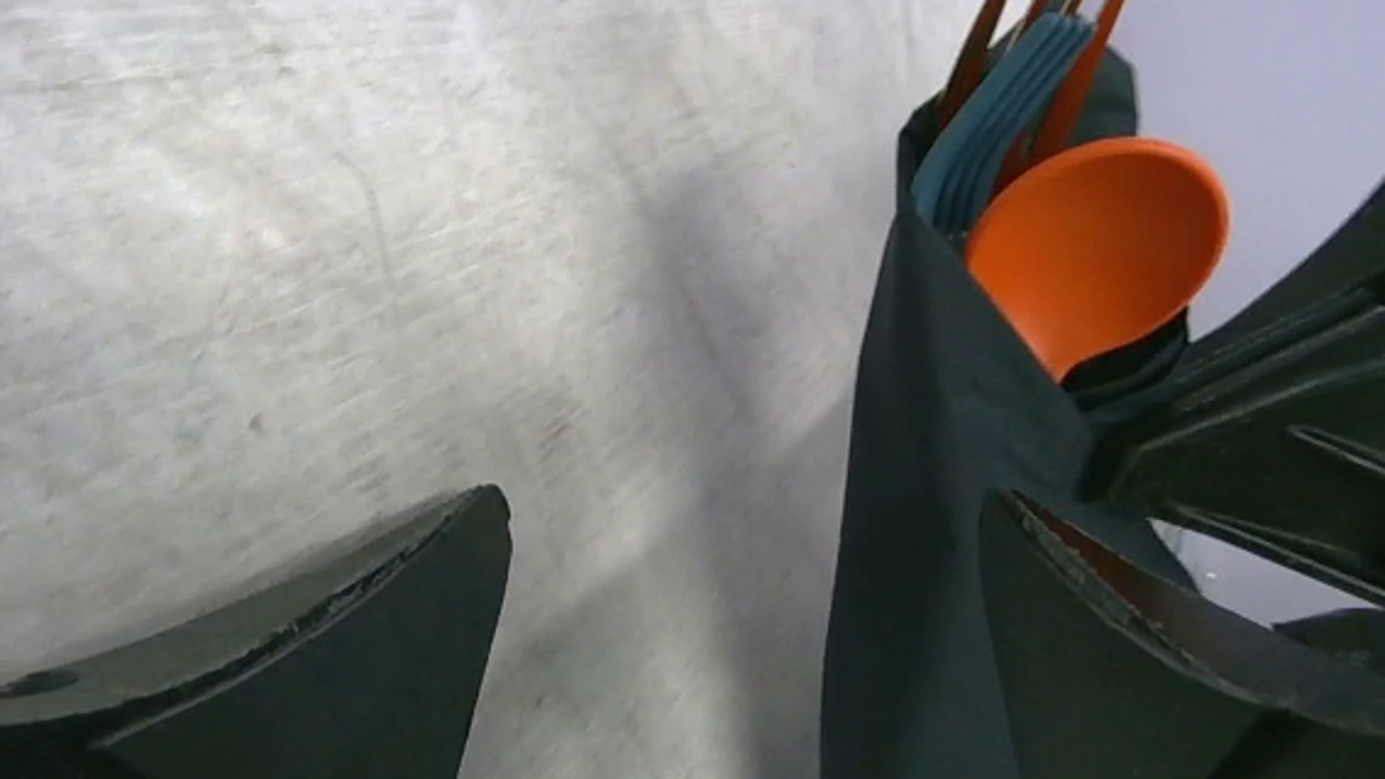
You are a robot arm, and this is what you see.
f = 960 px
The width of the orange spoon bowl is 0.04 m.
